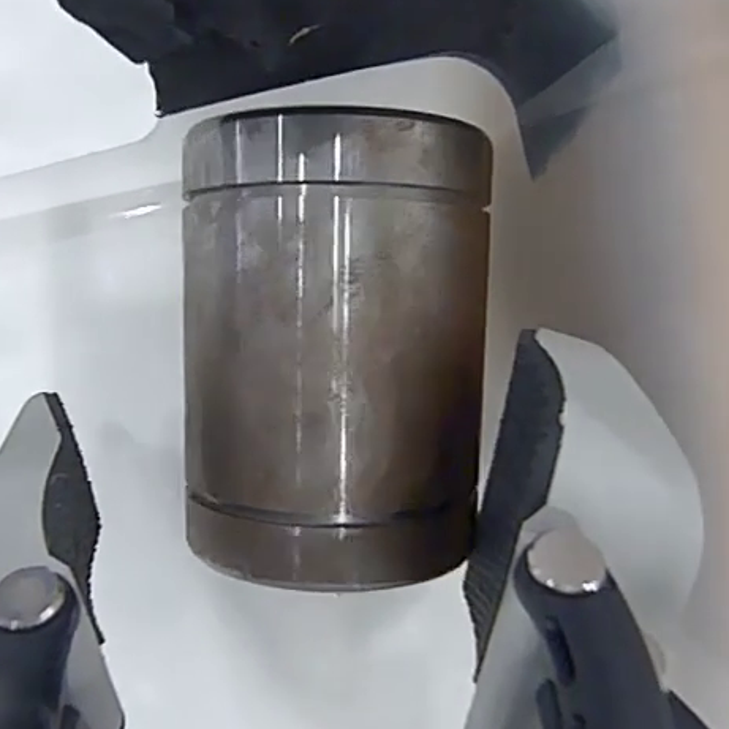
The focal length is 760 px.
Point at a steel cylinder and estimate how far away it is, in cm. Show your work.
Location: (332, 234)
Opposite edges: (337, 111), (337, 589)
Size in pixels = 589 - 111 = 478 px
Physical size ≈ 6.8 cm
Distance from the camera = focal length · physical size / size in pixels = 760 · 6.8 / 478 = 10.8 cm
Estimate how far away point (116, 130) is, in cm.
14.8
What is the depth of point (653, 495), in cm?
9.2
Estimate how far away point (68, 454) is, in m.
0.11
